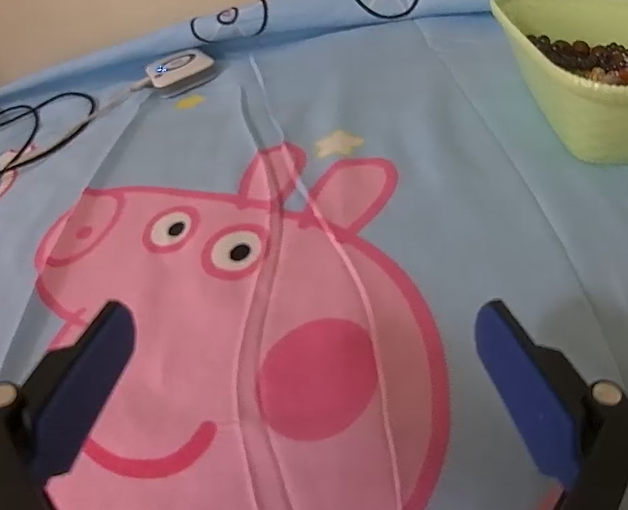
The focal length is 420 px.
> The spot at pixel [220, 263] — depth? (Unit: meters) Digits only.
0.189
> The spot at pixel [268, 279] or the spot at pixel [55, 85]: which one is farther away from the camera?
spot at pixel [55, 85]
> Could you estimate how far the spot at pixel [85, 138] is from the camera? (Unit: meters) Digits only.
0.315
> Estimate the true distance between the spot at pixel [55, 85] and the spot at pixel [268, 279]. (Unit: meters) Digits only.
0.419
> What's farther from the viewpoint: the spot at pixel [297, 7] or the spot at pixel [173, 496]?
spot at pixel [297, 7]
